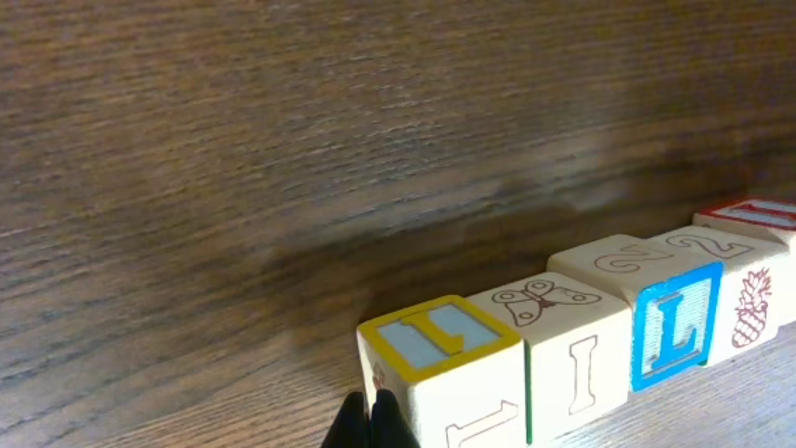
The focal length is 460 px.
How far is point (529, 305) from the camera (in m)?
0.114
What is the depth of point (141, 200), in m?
0.091
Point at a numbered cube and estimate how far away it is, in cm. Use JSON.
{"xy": [661, 278], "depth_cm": 11.2}
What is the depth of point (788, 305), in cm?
13.3
